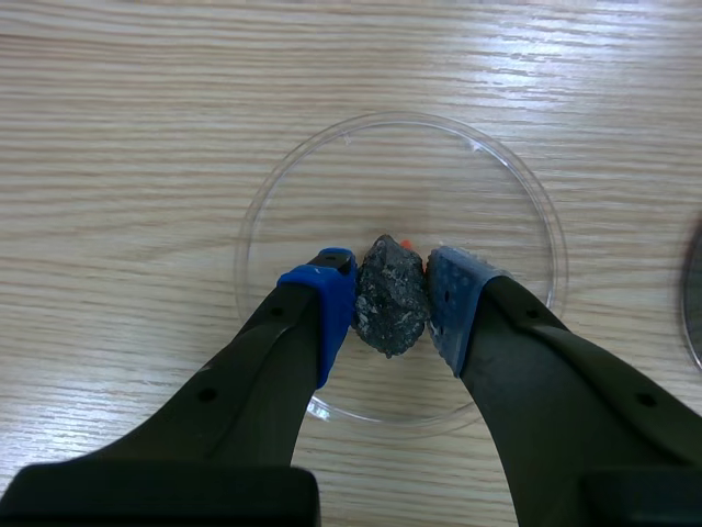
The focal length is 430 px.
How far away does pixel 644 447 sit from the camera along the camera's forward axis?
6.4 cm

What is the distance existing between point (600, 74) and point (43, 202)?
16.9 centimetres

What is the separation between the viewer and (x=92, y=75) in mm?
127

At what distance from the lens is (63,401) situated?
140 mm

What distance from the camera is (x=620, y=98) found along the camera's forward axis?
0.384 ft

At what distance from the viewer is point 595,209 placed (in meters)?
0.121

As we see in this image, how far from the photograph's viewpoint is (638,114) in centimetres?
11.7

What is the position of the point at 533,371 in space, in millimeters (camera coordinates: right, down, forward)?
(38, 21, 91)

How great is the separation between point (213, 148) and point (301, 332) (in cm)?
6.3

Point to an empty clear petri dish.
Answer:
[274, 198]

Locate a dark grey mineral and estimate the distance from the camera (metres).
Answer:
[389,287], 0.133 metres

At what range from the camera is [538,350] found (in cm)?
8.9

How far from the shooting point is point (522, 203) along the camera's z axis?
0.400 ft

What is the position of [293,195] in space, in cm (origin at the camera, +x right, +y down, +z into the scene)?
(-1.8, -2.2, 12.7)

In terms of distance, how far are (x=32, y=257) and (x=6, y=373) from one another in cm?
4.0

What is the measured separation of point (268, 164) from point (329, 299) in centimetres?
4.4

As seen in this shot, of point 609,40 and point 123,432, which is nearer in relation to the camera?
point 609,40
